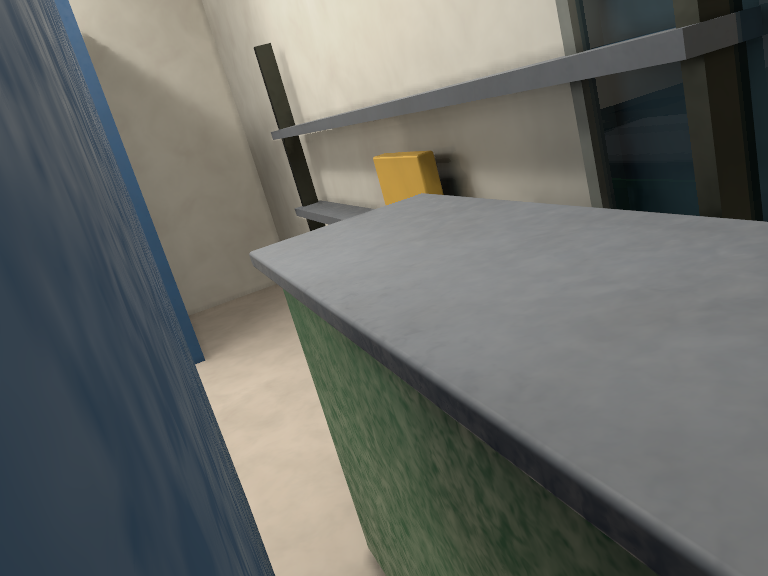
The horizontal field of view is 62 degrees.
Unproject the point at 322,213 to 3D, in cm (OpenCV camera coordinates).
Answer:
(-34.9, -42.2, 359.1)

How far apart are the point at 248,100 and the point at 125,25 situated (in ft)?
4.134

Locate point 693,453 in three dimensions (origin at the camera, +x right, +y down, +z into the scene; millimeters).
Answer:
(244, 131, 500)

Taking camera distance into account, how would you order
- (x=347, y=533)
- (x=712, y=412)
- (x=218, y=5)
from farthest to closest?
(x=218, y=5)
(x=347, y=533)
(x=712, y=412)

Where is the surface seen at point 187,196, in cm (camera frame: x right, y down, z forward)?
(-178.3, -83.0, 574.5)

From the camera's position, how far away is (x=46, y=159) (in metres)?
0.094

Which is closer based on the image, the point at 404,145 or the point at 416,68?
the point at 416,68

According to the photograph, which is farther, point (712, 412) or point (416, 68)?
point (416, 68)

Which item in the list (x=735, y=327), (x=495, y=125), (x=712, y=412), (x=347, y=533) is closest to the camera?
(x=712, y=412)

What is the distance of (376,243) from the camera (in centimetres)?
153.0

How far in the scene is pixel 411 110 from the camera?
2053 mm

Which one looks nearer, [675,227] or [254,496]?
[675,227]

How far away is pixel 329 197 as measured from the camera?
4.020 m

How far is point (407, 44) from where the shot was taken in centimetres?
235.2

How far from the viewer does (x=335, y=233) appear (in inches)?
70.74

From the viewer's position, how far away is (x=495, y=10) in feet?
5.905

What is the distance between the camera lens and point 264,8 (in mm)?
3869

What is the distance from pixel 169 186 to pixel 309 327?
4.469 meters

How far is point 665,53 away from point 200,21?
5.282 m

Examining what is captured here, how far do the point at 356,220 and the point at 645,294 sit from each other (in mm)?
1186

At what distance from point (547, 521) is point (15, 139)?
2.435ft

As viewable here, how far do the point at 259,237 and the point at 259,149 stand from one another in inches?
36.19

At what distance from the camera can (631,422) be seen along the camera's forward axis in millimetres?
561
